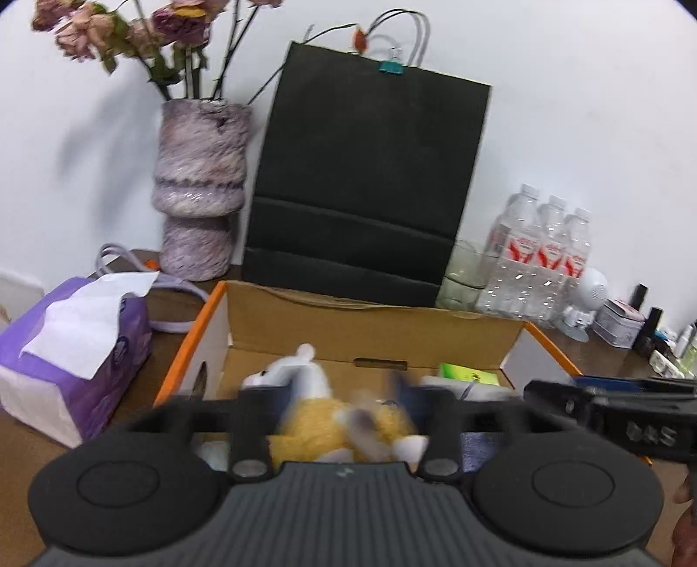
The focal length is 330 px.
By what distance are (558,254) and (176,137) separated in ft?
1.928

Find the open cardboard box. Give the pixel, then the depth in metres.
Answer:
(374, 322), 0.306 metres

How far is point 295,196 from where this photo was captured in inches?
14.68

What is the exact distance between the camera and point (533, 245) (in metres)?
0.455

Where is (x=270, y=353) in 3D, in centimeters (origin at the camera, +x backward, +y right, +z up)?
(-31.0, -7.5, -5.9)

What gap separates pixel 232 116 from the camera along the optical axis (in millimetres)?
337

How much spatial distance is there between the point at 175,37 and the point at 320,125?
199 millimetres

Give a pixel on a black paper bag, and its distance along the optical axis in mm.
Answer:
(370, 174), 365 mm

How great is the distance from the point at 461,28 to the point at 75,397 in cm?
62.8

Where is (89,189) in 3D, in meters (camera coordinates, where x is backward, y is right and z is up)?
(-0.454, -0.493, 0.197)

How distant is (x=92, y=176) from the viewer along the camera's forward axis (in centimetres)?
44.5

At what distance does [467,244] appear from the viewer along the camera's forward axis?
509 millimetres

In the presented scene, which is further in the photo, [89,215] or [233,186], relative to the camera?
[89,215]

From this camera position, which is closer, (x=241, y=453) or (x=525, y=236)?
(x=241, y=453)

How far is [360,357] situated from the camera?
12.81 inches

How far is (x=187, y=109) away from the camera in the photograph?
0.305 m

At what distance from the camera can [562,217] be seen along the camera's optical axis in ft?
1.497

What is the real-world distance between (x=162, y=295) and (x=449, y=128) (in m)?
0.404

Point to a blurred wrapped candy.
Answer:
(361, 429)

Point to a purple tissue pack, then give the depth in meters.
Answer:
(70, 344), 0.151 meters

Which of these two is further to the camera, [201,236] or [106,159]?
[106,159]
